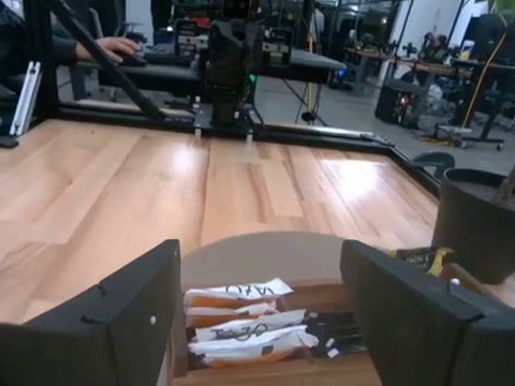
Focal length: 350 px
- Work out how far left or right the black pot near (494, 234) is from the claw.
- 10.1 inches to the right
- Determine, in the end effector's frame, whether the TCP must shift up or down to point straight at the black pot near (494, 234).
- Down
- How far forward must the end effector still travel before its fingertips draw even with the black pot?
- Approximately 8.6 inches
